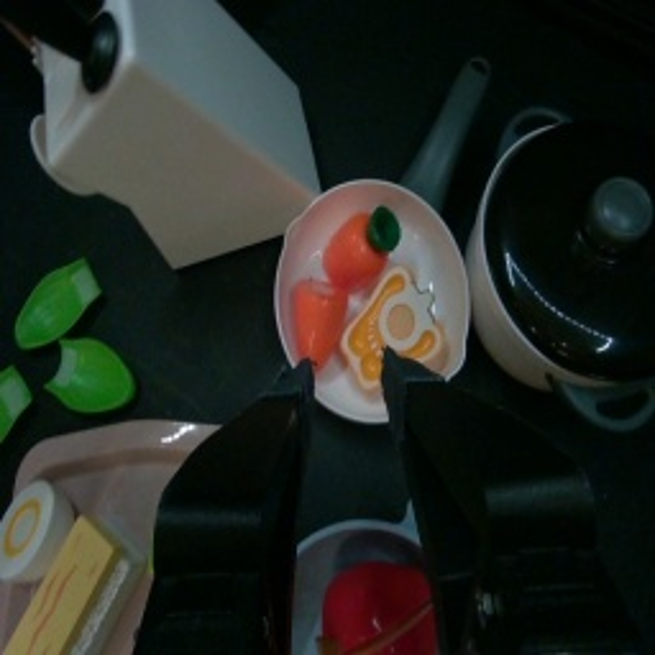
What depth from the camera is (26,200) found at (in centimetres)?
32.8

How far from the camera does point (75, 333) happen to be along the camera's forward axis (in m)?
0.297

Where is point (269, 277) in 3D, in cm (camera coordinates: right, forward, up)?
(-4.3, 30.2, 2.9)

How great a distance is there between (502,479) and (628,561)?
0.806ft

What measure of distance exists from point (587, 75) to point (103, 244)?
1.337ft

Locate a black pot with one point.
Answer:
(576, 244)

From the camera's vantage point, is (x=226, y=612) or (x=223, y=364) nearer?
(x=226, y=612)

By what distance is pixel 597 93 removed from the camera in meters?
0.324

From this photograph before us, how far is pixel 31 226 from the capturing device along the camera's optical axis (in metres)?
0.321

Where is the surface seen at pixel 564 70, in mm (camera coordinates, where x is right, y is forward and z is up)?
(198, 331, 162)

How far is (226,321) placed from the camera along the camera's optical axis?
0.296 metres

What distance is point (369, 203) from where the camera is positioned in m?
0.281

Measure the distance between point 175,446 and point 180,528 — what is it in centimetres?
21.5

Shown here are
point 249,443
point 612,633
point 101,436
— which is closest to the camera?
point 612,633

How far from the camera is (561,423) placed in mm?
266

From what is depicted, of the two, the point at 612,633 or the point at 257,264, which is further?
the point at 257,264

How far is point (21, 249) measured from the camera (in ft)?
1.039

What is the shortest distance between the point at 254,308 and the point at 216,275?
3.8cm
